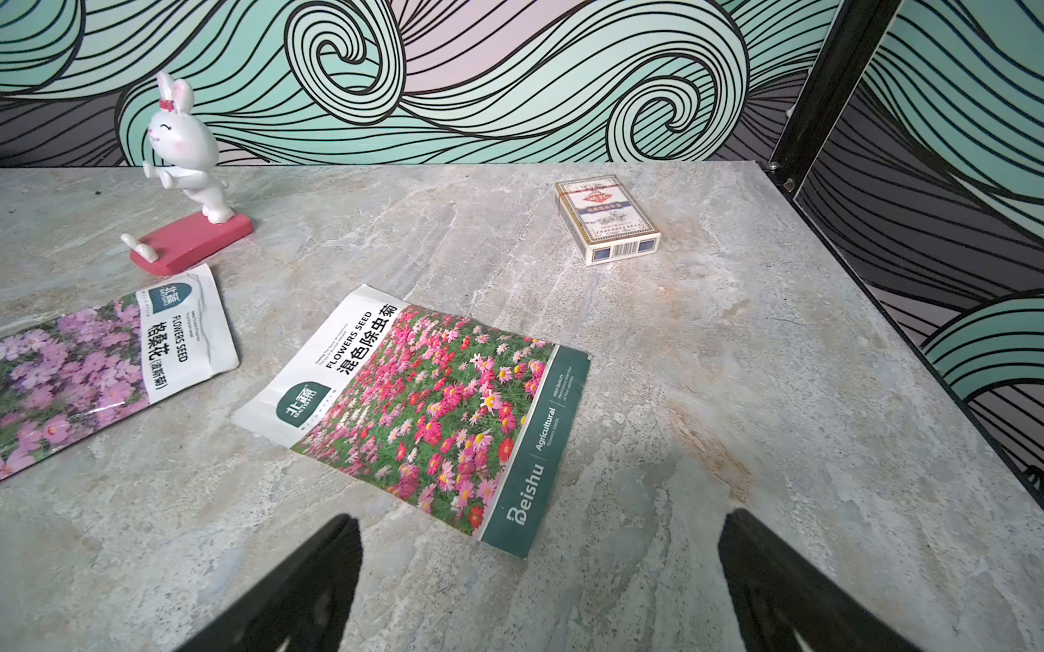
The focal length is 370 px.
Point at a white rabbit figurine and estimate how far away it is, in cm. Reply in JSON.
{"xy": [182, 141], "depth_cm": 26.4}
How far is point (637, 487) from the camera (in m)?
0.183
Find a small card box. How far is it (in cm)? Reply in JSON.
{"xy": [610, 227], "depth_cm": 29.2}
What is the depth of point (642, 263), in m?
0.291
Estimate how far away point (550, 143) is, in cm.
41.4
